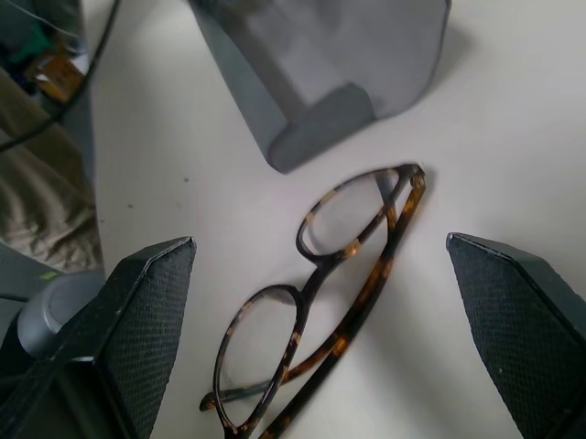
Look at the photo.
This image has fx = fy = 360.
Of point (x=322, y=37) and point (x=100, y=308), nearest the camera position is point (x=100, y=308).
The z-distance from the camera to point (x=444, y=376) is 11.7 cm.
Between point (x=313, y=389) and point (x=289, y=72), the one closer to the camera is point (x=313, y=389).
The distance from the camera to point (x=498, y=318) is 7.9 cm.
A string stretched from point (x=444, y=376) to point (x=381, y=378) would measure 2.1 cm.
